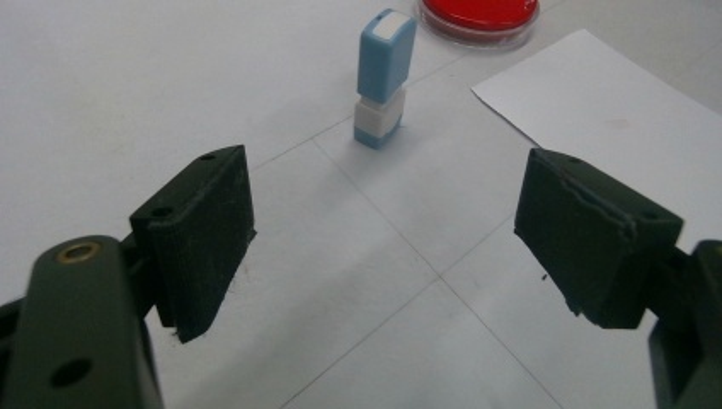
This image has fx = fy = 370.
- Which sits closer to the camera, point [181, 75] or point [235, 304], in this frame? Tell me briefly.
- Out of point [181, 75] and point [235, 304], closest to the camera is point [235, 304].
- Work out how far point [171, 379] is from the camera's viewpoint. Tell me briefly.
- In this image, the depth of point [171, 379] is roughly 12.4 cm.
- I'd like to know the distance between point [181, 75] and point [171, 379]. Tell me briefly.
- Going straight from point [181, 75] to point [171, 379] covers 15.7 cm.
